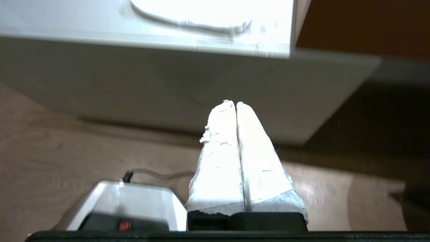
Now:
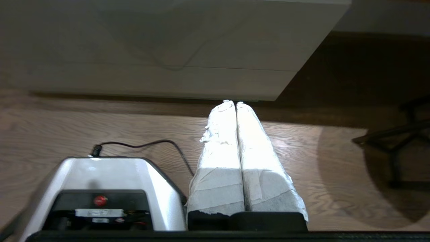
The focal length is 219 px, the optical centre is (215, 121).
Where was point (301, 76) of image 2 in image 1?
[331, 121]
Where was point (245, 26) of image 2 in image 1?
[277, 75]
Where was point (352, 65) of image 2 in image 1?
[386, 113]
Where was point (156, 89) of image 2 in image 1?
[188, 123]
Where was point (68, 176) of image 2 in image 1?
[99, 199]
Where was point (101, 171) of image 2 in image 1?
[130, 197]
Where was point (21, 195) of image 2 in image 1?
[54, 211]
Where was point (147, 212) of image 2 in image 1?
out of view
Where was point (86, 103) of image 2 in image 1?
[123, 131]
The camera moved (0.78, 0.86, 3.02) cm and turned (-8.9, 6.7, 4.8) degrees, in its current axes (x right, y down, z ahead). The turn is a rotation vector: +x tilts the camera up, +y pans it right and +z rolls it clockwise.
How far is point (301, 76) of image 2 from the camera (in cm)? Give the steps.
Same point in image 1: (331, 121)
Lens distortion: small
Without the rotation = (331, 121) rotated by (8.9, -6.7, -4.8) degrees = (300, 79)
Parallax in y = 79 - 76 = 3 px, too small to triangulate
Estimated depth ≈ 97.2 cm
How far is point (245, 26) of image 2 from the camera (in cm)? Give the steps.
Same point in image 1: (277, 75)
Lens distortion: small
Without the rotation = (277, 75) rotated by (8.9, -6.7, -4.8) degrees = (247, 35)
Parallax in y = 35 - 26 = 9 px, too small to triangulate
Estimated depth ≈ 44.9 cm
